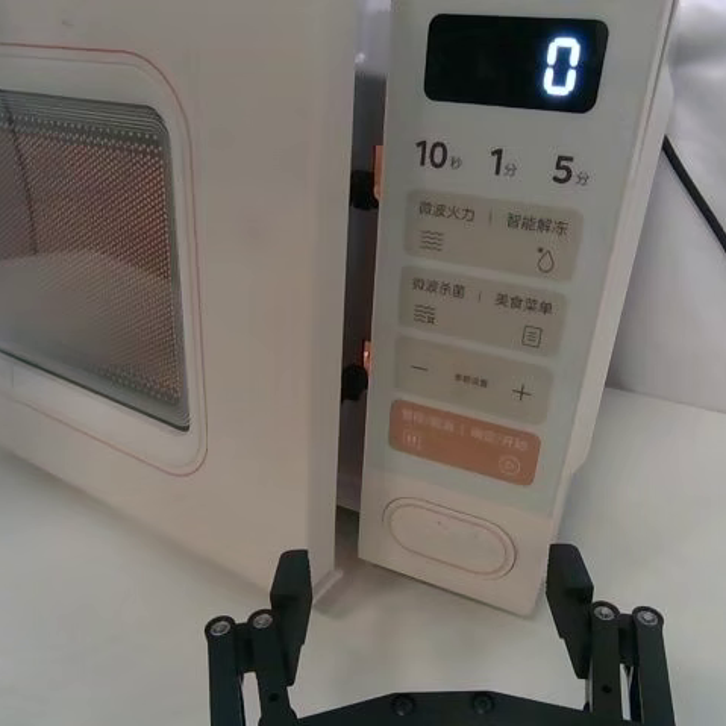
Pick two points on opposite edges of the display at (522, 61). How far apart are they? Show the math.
Actual span ~ 5.3 cm
Endpoints: (426, 54), (601, 68)
Span in pixels = sqrt((601 - 426)**2 + (68 - 54)**2) = 176 px
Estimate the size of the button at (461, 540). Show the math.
Actual span ~ 5.8 cm
Endpoints: (384, 514), (515, 559)
Span in pixels = sqrt((515 - 384)**2 + (559 - 514)**2) = 139 px
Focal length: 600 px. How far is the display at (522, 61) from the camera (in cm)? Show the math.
Depth = focal length * actual span / span in pixels = 600 * 5.3 / 176 = 18.1 cm
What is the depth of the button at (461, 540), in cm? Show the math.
Depth = focal length * actual span / span in pixels = 600 * 5.8 / 139 = 25.0 cm
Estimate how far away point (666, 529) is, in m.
0.34
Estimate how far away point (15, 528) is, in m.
0.30
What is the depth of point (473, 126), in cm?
18.7
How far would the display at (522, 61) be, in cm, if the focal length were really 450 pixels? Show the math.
Depth = focal length * actual span / span in pixels = 450 * 5.3 / 176 = 13.6 cm
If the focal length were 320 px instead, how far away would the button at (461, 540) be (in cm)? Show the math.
Depth = focal length * actual span / span in pixels = 320 * 5.8 / 139 = 13.4 cm
